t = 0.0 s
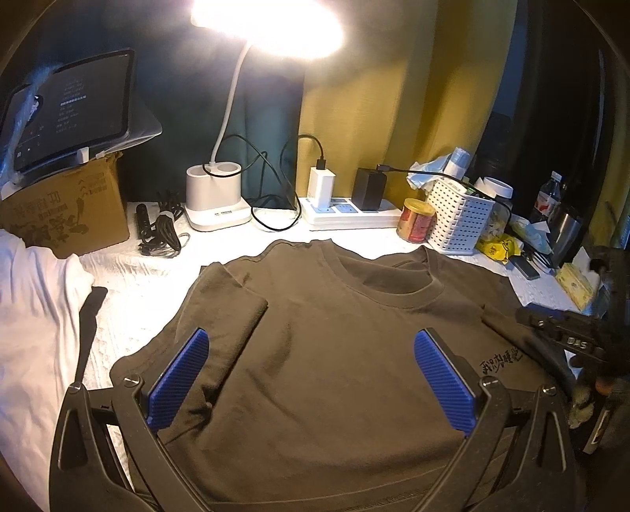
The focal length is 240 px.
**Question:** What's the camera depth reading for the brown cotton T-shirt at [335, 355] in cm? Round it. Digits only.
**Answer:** 21

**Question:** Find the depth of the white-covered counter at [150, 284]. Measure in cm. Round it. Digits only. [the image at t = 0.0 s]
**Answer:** 23

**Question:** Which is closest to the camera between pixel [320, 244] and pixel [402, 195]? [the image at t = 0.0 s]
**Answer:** pixel [320, 244]

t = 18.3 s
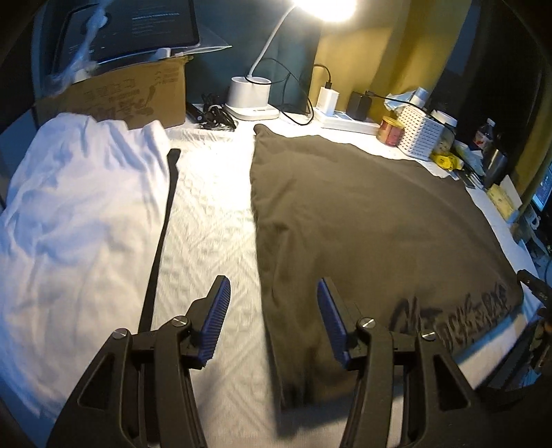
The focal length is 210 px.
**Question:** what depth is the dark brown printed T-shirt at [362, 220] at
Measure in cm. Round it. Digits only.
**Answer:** 24

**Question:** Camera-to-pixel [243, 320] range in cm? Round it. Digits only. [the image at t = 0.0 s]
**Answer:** 21

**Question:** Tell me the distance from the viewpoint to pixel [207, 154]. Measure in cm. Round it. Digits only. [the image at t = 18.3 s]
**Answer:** 27

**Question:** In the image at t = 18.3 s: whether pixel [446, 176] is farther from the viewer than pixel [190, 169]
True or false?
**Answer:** true

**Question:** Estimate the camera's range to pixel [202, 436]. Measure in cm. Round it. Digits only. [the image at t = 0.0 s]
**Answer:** 12

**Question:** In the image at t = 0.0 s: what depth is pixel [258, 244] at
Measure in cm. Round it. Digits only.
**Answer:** 32

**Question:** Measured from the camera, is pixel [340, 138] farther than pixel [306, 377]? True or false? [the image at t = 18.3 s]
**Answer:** true

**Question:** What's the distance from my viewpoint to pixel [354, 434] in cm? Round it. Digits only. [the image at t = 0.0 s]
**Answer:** 15

